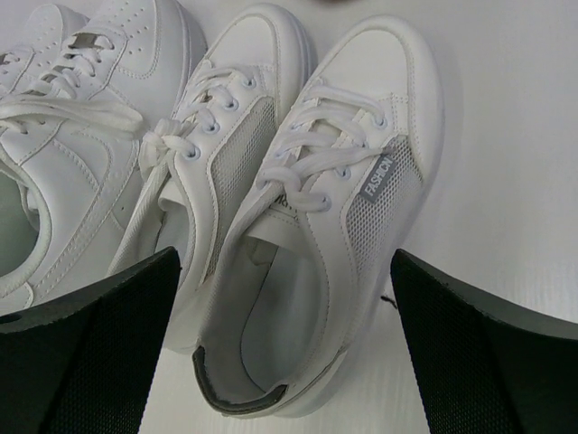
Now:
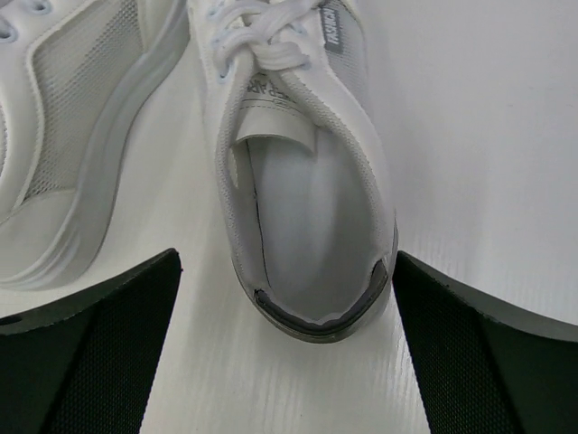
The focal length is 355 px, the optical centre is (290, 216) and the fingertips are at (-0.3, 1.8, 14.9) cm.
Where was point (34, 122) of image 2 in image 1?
[212, 215]
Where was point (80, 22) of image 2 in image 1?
[238, 133]
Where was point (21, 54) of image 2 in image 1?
[204, 166]
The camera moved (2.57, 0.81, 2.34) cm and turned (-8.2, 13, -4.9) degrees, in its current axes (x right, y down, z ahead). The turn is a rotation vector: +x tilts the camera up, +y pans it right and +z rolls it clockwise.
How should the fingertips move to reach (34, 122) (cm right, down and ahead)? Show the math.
Same point in image 1: (212, 215)
Lens distortion: small
Corrected for the turn = (212, 215) rotated by (8.2, -13, 4.9) degrees = (123, 150)
Parallax in x = 123 - 34 = 89 px
Pixels from centre = 123 - 290 = -167 px
Depth = (focal length * move right - pixels from centre * move ahead) / parallax = (355 * 2.57 - (-167) * 2.34) / 89 = (912.35 - (-390.78)) / 89 = 1303.13 / 89 = 14.6 cm
Right of the camera: about -10.7 cm
Down from the camera: about -3.9 cm
Offset = (right, down, depth) - fingertips = (-10.7, -3.9, 14.6) - (-0.3, 1.8, 14.9) = (-10.4, -5.7, -0.3) cm
Between the fingers? no
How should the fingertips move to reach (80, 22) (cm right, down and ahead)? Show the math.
Same point in image 1: (238, 133)
Lens distortion: small
Corrected for the turn = (238, 133) rotated by (8.2, -13, 4.9) degrees = (157, 62)
Parallax in x = 157 - 80 = 77 px
Pixels from centre = 157 - 290 = -133 px
Depth = (focal length * move right - pixels from centre * move ahead) / parallax = (355 * 2.57 - (-133) * 2.34) / 77 = (912.35 - (-311.22)) / 77 = 1223.57 / 77 = 15.9 cm
Right of the camera: about -9.6 cm
Down from the camera: about -8.9 cm
Offset = (right, down, depth) - fingertips = (-9.6, -8.9, 15.9) - (-0.3, 1.8, 14.9) = (-9.3, -10.7, 1.0) cm
Between the fingers? no
